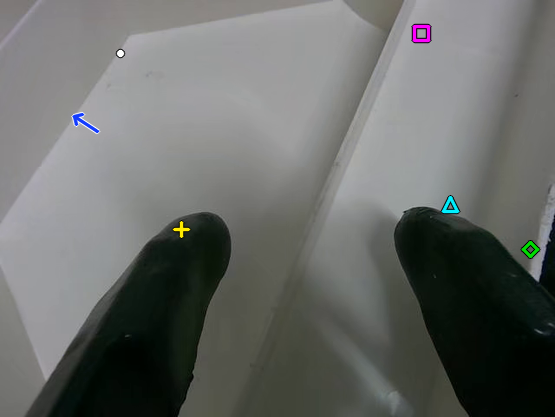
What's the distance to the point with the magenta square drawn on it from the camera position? about 0.134m
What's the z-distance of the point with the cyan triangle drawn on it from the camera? about 0.108m
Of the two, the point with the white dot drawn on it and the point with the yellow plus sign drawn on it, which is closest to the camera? the point with the yellow plus sign drawn on it
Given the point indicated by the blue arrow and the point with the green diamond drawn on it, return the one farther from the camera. the point indicated by the blue arrow
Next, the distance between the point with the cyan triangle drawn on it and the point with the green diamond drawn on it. about 0.025m
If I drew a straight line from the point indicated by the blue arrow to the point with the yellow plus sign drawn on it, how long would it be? about 0.212m
